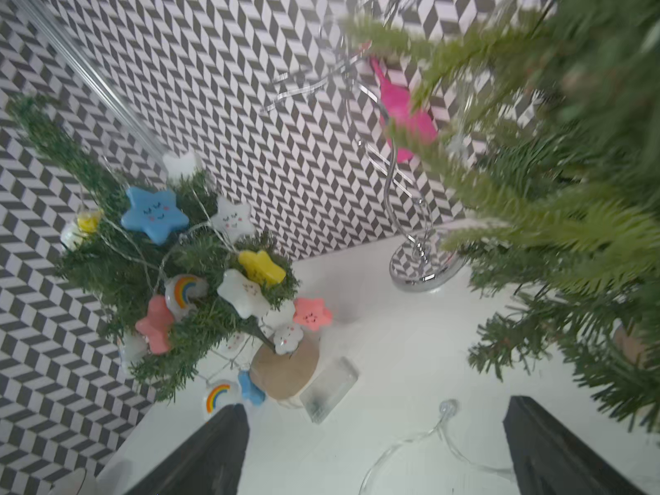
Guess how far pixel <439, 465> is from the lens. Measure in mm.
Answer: 262 mm.
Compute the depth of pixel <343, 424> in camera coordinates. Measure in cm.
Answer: 34.6 cm.
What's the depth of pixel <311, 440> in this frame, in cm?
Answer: 35.3 cm.
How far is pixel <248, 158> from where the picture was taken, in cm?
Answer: 70.6 cm.
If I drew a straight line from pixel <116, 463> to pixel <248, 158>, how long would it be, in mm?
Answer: 662 mm.
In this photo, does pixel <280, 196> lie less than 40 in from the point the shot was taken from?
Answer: Yes.
